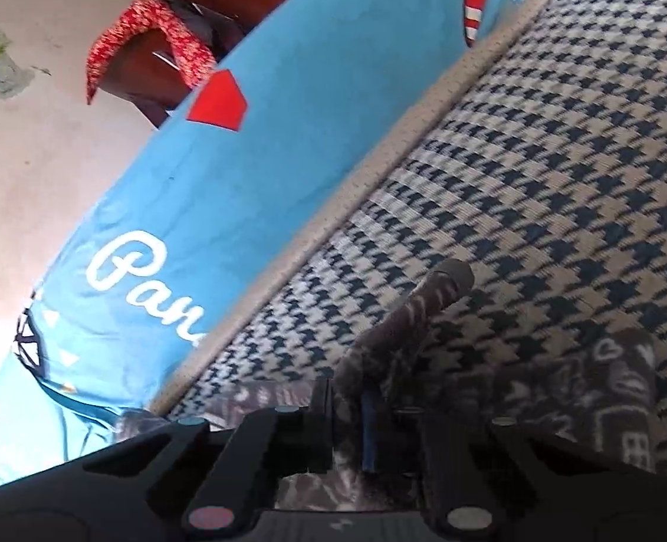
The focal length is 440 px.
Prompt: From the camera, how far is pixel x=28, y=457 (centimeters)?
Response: ~40 centimeters

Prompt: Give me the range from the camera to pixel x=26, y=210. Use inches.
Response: ~40 inches

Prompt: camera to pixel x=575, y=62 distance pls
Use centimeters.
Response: ~27 centimeters

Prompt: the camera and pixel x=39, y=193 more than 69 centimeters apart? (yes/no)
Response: yes

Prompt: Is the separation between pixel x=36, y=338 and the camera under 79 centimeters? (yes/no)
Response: yes

